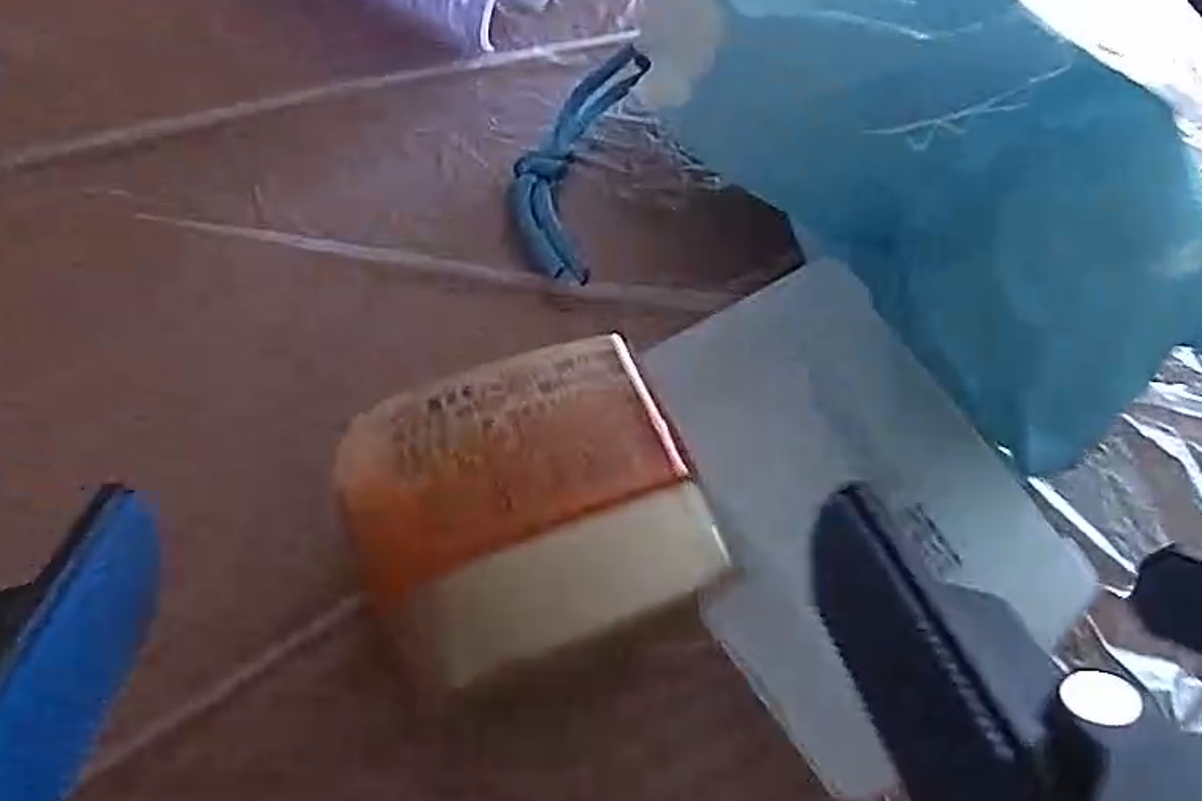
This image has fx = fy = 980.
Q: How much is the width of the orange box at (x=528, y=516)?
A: Around 41 mm across.
